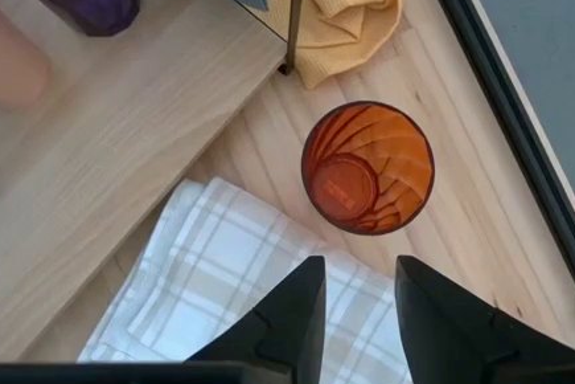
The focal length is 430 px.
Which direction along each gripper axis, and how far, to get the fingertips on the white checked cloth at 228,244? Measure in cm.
left 9.2 cm, then down 10.3 cm, then forward 22.2 cm

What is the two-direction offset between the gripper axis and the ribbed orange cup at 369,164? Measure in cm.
right 2.8 cm, then down 5.2 cm

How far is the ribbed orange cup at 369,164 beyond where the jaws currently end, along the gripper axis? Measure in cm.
~27.9 cm

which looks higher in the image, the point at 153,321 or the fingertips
the fingertips

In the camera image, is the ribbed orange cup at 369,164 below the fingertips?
no

